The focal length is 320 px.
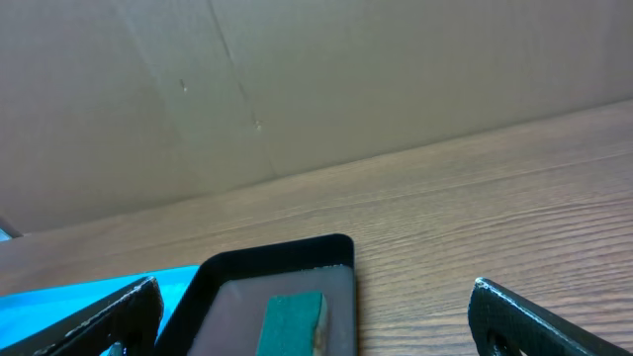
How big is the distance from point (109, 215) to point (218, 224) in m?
0.360

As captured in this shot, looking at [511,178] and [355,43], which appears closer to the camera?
[511,178]

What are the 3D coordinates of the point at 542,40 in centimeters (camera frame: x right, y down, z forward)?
(36.4, -21.7, 50.5)

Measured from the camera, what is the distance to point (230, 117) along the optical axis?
1.974 ft

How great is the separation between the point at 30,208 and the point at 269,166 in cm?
59.3

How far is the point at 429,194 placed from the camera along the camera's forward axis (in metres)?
0.455

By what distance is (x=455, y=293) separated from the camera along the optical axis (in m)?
0.299

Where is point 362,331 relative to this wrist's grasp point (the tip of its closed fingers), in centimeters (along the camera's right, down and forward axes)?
(4.5, 10.6, 19.6)

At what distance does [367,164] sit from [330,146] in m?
0.078

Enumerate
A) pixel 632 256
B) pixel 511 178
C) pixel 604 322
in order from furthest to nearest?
pixel 511 178 > pixel 632 256 > pixel 604 322

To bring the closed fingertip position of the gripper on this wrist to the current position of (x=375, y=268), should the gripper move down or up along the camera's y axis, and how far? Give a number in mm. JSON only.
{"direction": "down", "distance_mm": 67}

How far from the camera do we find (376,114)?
1.905ft

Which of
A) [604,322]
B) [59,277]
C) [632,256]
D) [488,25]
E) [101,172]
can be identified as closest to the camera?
[604,322]

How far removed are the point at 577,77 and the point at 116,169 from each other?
88.0cm

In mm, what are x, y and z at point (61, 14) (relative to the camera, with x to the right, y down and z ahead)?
(-423, -273, 534)

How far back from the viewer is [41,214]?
2.465 ft

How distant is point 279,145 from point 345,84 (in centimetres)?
17.1

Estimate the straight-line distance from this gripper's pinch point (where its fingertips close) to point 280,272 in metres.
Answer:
0.308

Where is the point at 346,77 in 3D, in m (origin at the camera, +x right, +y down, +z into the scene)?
(0.057, -0.171, 0.553)

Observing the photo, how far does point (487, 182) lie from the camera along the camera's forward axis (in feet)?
1.446

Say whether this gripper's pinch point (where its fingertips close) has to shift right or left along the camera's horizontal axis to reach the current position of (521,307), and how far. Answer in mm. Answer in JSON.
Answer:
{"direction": "right", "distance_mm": 48}

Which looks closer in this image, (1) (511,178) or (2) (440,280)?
(2) (440,280)

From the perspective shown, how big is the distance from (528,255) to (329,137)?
378 mm

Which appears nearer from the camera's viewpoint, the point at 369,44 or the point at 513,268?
the point at 513,268

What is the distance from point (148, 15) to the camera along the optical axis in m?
0.526

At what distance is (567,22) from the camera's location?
1.611 ft

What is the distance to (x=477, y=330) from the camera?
0.091 metres
